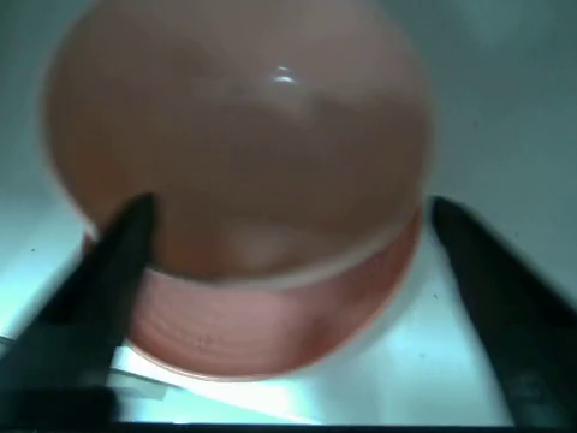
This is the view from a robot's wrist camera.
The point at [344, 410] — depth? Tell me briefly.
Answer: 0.166 metres from the camera.
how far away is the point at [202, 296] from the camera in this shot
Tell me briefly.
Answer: That's 0.194 metres.
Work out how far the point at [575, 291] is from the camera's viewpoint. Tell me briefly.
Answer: Its depth is about 0.181 metres.
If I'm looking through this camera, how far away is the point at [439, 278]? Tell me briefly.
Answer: It's 0.191 metres away.
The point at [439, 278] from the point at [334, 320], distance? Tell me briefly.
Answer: The distance is about 0.056 metres.
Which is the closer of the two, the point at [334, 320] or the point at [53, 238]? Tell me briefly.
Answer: That's the point at [334, 320].
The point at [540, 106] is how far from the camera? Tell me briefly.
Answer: 0.235 metres, roughly.
